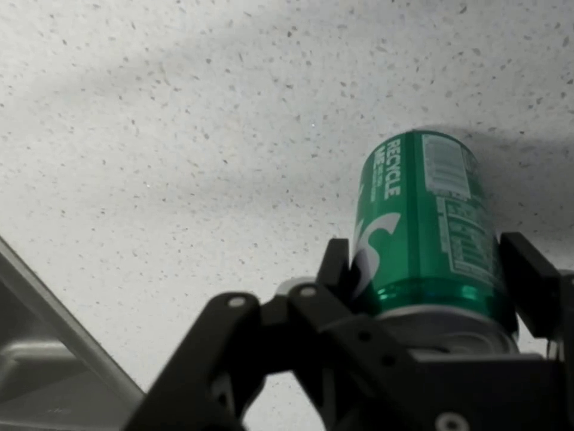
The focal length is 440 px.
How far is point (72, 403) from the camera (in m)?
0.570
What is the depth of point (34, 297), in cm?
35.4
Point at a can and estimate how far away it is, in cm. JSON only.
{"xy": [430, 289], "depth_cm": 13.0}
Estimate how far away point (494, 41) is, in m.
0.174
